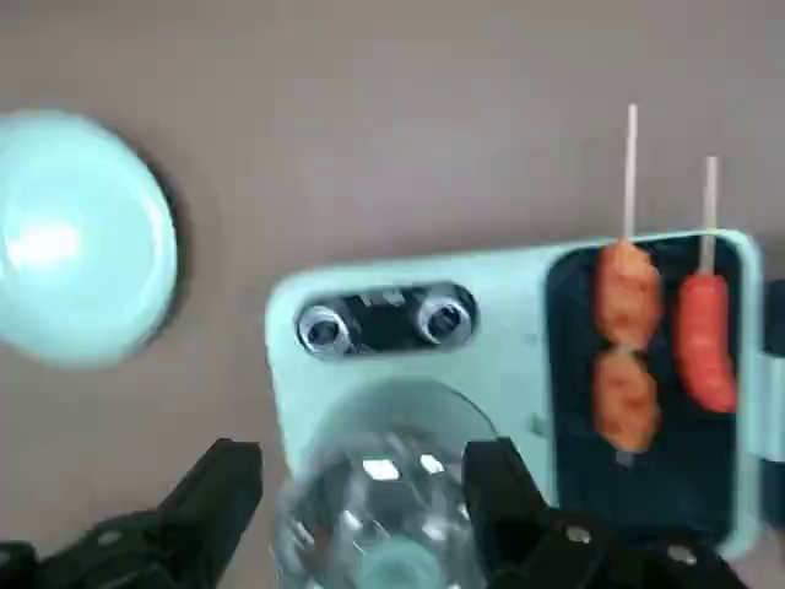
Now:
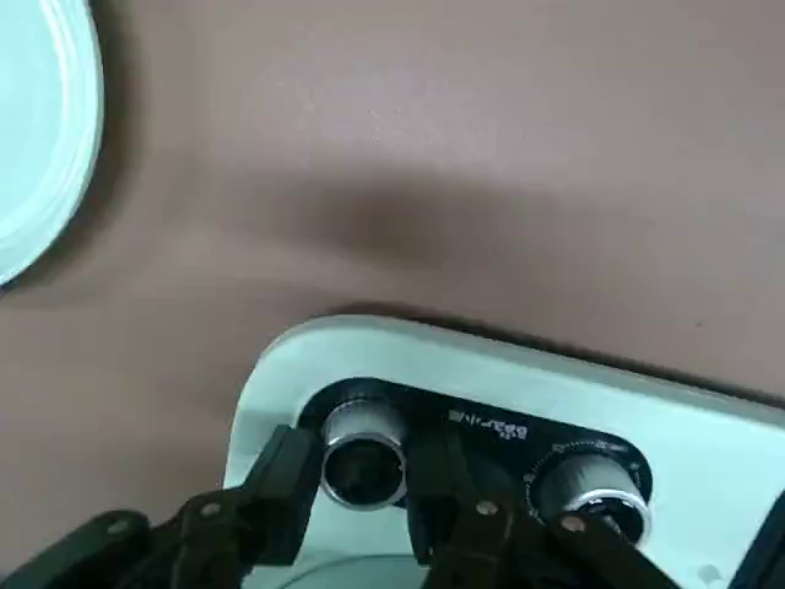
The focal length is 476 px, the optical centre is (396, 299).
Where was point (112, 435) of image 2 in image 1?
[222, 395]
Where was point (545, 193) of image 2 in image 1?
[392, 182]
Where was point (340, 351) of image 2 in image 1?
[302, 284]
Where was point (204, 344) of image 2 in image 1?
[252, 325]
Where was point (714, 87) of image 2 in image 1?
[451, 99]
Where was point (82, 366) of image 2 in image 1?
[196, 360]
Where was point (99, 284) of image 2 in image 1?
[192, 312]
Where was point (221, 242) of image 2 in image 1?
[244, 268]
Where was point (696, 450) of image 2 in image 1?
[484, 273]
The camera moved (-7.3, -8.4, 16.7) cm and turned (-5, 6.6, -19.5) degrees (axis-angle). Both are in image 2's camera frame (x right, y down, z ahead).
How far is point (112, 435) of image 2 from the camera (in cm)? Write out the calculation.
Same point in image 1: (222, 395)
Lens distortion: small
With the camera's turn undone = (222, 395) rotated by (5, -6.6, 19.5) degrees = (143, 282)
Shift in y = 282 - 435 = -153 px
Pixels from centre = 282 - 299 = -17 px
Depth = (focal length * move down - pixels from centre * move ahead) / shift = (476 * (-8.4) - (-17) * 16.7) / (-153) = (-3998.4 - (-283.9)) / (-153) = -3714.5 / (-153) = 24.3 cm
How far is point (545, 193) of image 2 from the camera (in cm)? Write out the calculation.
Same point in image 1: (392, 182)
Lens distortion: small
With the camera's turn undone = (392, 182) rotated by (5, -6.6, 19.5) degrees = (385, 133)
Shift in x = 385 - 545 = -160 px
Pixels from centre = 385 - 396 = -11 px
Depth = (focal length * move right - pixels from centre * move ahead) / shift = (476 * (-7.3) - (-11) * 16.7) / (-160) = (-3474.8 - (-183.7)) / (-160) = -3291.1 / (-160) = 20.6 cm
